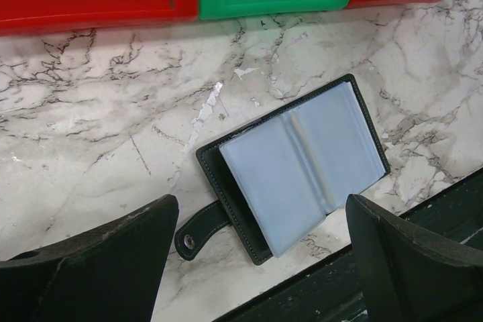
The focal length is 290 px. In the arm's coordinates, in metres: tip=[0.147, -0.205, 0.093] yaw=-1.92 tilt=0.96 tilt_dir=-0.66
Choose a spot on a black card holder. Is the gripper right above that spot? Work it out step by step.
Black card holder: pixel (227, 211)
Spot straight below the gripper: (227, 191)
Gap right in the picture ≈ 0.001 m
Gap up in the picture ≈ -0.015 m
Picture right, in the arm's axes = (cos(yaw), sin(yaw)) = (cos(-1.92), sin(-1.92)) = (-0.342, -0.940)
Picture up, in the arm's axes = (-sin(yaw), cos(yaw)) = (0.940, -0.342)
Move = gap right × picture right + gap up × picture up = 0.001 × (-0.342, -0.940) + (-0.015) × (0.940, -0.342) = (-0.014, 0.004) m
New position = tip + move = (0.147, -0.205) + (-0.014, 0.004) = (0.133, -0.201) m
Distance to move = √((-0.014)² + 0.004²) = 0.015 m
Lined up (within 0.02 m)? 0.015 < 0.02, so yes
